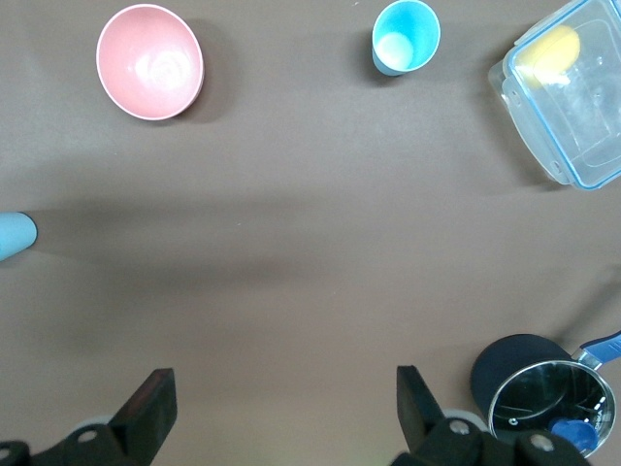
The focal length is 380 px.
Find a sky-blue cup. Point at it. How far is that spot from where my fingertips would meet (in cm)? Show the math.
Where the fingertips would meet: pixel (288, 371), depth ~ 16.4 cm
Sky-blue cup: pixel (406, 29), depth ~ 48.2 cm
Forward = object depth - fingertip depth = 48.2 - 16.4 = 31.8 cm
Right of the fingertips ~ 13.1 cm
Down from the fingertips ~ -32.5 cm
Straight-line distance = sqrt(forward**2 + right**2 + down**2) = sqrt(31.8**2 + 13.1**2 + (-32.5)**2) = 47.3 cm
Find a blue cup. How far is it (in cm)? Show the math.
Pixel: (17, 228)
Edges: (18, 213), (18, 251)
Span in pixels = 251 - 213 = 38 px
True span ~ 5.7 cm
Distance from the camera = focal length * true span / span in pixels = 380 * 5.7 / 38 = 57.0 cm
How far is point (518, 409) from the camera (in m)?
0.587
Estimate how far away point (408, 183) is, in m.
0.538
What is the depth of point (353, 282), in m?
0.573
